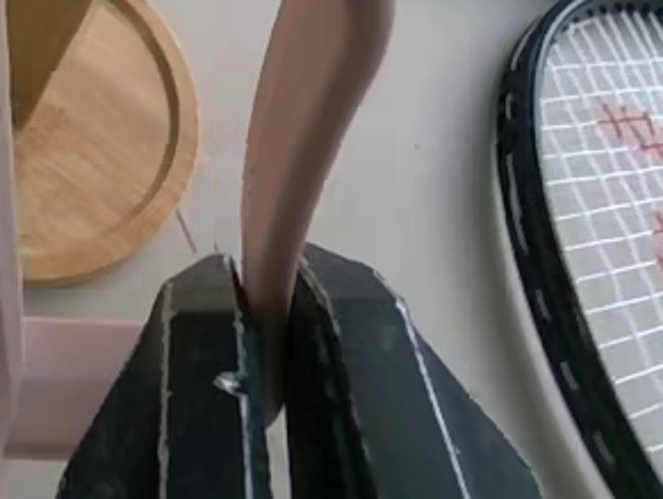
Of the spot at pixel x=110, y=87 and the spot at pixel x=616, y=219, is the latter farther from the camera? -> yes
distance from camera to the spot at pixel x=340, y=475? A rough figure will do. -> 7 cm
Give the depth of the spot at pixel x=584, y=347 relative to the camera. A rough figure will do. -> 30 cm
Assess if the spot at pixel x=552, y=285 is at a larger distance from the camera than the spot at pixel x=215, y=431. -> yes
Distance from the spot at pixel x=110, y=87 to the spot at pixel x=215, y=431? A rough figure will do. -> 23 cm
